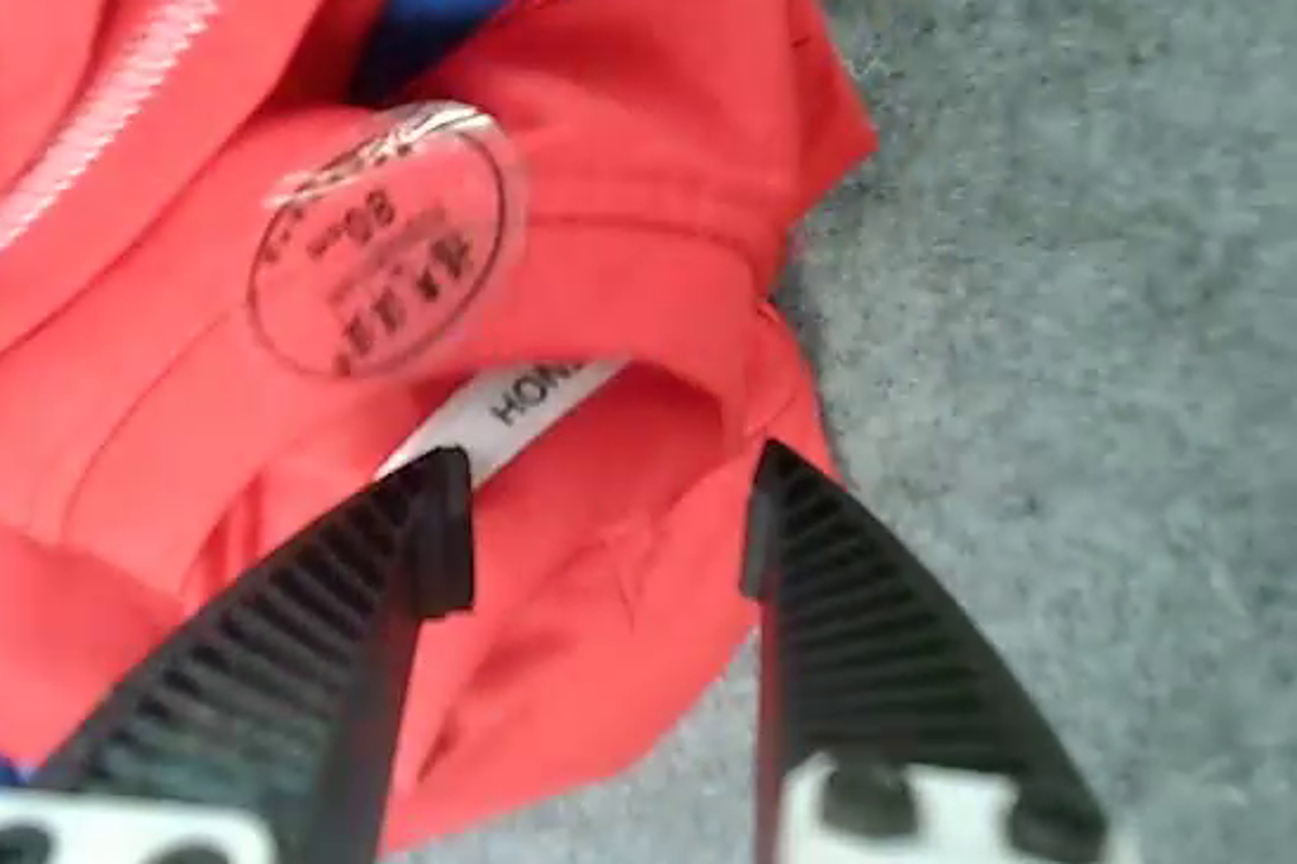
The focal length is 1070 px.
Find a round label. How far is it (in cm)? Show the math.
Position in the image: (389, 242)
Endpoints: (333, 160), (446, 338)
Size in pixels = √((446 − 333)² + (338 − 160)²) = 211 px
Actual size ≈ 2.9 cm
Distance from the camera = focal length × actual size ÷ size in pixels = 1070 × 2.9 ÷ 211 = 14.7 cm
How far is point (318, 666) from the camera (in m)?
0.093
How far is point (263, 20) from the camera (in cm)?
13.3
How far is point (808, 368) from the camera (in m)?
0.166
